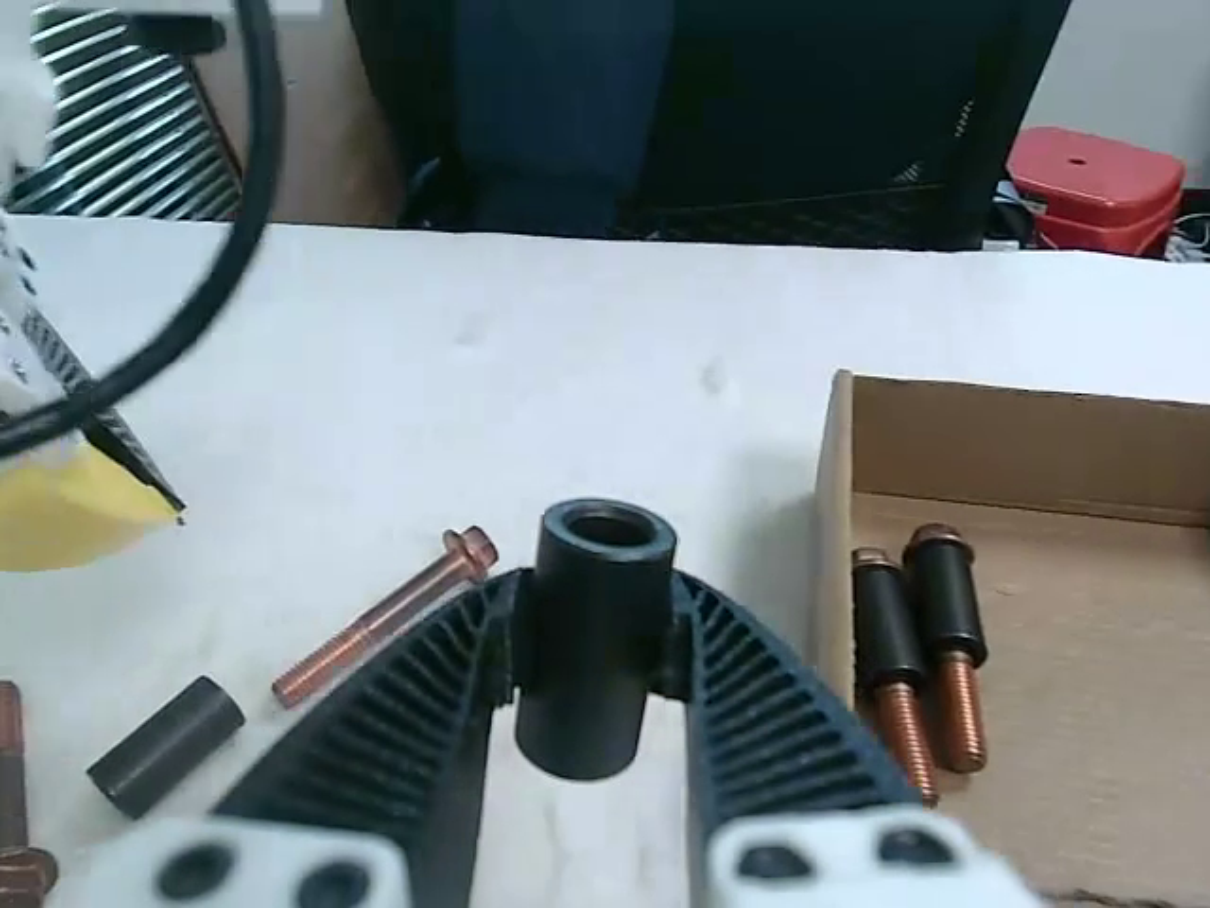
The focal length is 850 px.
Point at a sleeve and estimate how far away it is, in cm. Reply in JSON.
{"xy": [602, 646], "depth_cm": 12.5}
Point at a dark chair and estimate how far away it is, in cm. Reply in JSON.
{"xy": [570, 114], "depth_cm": 52.3}
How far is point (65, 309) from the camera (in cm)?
45.3
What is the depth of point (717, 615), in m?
0.121
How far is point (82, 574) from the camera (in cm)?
29.5
